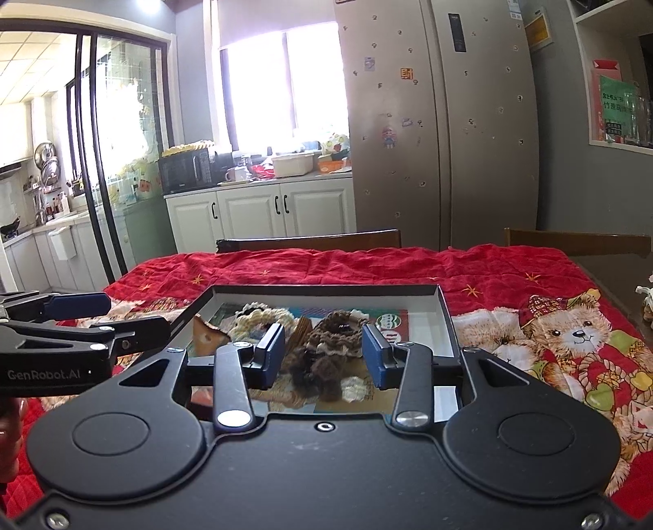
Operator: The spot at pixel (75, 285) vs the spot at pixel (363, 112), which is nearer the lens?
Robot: spot at pixel (363, 112)
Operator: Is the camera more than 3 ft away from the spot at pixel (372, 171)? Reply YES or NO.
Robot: YES.
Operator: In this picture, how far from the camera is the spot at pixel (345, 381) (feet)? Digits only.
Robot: 0.9
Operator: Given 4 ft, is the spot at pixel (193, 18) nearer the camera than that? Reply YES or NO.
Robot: NO.
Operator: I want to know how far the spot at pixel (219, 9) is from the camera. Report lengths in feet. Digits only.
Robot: 5.8
